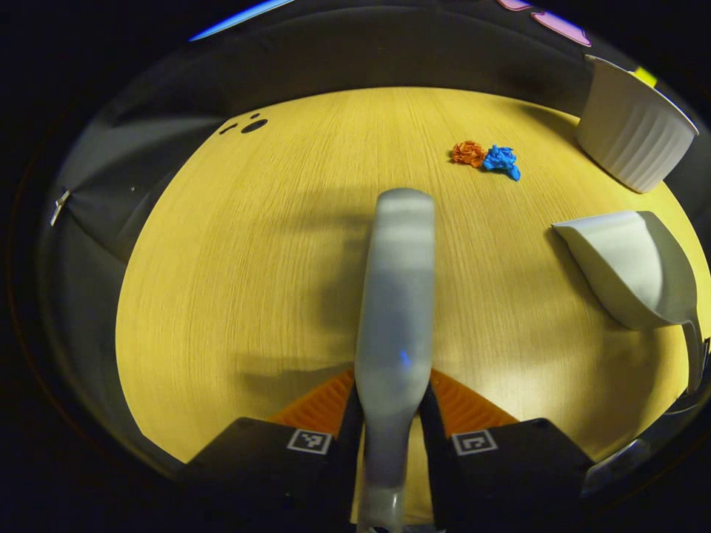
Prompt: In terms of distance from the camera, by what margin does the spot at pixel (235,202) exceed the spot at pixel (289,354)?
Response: 79 mm

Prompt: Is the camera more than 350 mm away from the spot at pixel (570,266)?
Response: no

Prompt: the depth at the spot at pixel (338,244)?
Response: 187 mm

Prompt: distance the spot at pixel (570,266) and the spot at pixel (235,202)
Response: 343 mm

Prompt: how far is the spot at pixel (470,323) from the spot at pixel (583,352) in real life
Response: 112 mm

